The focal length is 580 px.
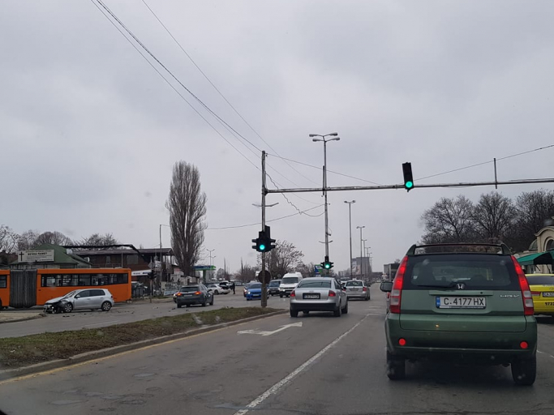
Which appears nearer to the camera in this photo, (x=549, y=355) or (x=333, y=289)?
(x=549, y=355)

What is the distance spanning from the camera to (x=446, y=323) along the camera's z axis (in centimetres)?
729

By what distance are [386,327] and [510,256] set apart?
1.89m

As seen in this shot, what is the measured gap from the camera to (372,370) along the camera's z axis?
901cm

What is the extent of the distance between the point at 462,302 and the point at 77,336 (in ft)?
30.1

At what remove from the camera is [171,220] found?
66.0 meters

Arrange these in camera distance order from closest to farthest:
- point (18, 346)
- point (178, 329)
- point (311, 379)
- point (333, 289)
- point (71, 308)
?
point (311, 379)
point (18, 346)
point (178, 329)
point (333, 289)
point (71, 308)

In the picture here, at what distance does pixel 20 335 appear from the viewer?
15.5 meters

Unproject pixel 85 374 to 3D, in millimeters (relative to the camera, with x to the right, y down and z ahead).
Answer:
(-2967, 2600, 8971)

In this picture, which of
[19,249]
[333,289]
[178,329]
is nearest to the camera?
[178,329]

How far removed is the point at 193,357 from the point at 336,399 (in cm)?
464

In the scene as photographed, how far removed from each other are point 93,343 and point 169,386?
15.1ft

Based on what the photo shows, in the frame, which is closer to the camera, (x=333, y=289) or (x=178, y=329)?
(x=178, y=329)

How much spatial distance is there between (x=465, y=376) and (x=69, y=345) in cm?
743

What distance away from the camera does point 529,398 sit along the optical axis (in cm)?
683

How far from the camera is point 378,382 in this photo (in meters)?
7.93

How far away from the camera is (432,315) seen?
741 cm

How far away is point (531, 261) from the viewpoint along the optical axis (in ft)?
112

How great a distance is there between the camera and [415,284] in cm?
760

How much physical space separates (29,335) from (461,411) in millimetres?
11297

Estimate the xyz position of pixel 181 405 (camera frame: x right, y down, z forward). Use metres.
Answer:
(-1.10, 2.29, 6.64)

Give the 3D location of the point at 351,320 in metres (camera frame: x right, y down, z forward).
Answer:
(2.65, 4.01, 20.38)

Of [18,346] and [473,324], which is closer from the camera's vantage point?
[473,324]
